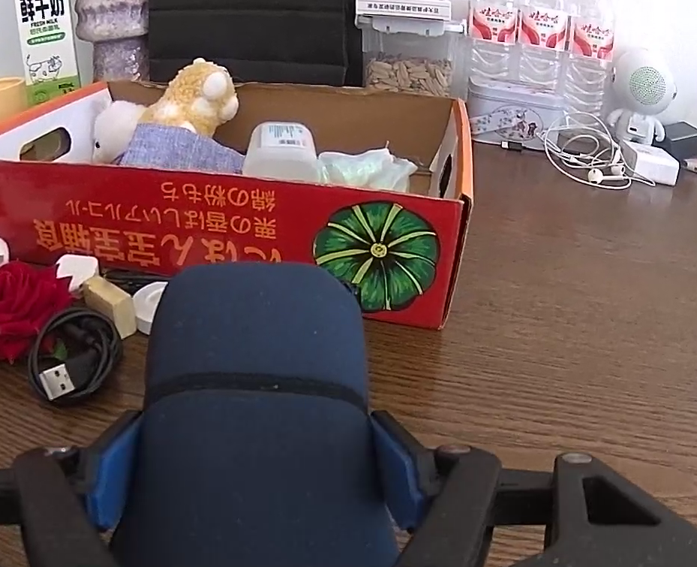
1. Work out how far pixel (111,190) is from the camera's viewpoint. (Unit: centimetres)
26.8 centimetres
2. What's the distance to pixel (396,79) from the camera position (centimetres)?
59.0 centimetres
3. From the camera's point of view, how much farther is pixel (434,466) than pixel (434,541) (centimetres)?
3.0 centimetres
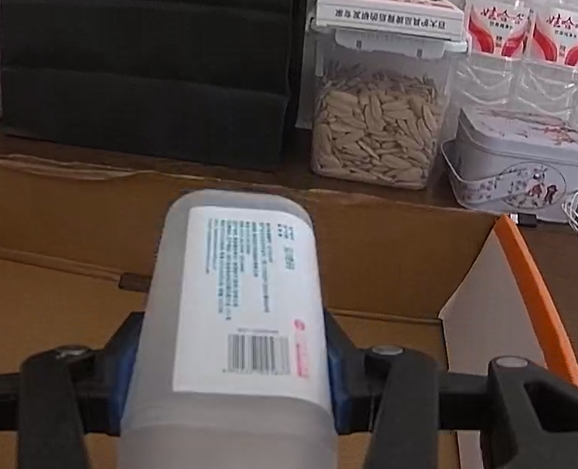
4. Work out how far pixel (512,344) is from the camera's viewpoint. (Unit: centimetres)
21.7 centimetres
5. What's the distance to pixel (470,390) from the camera position (centimetres)?
9.4 centimetres
6. From the camera's point of view, how much farther is pixel (102,316) than pixel (511,286) (centimetres)?
4.6 centimetres
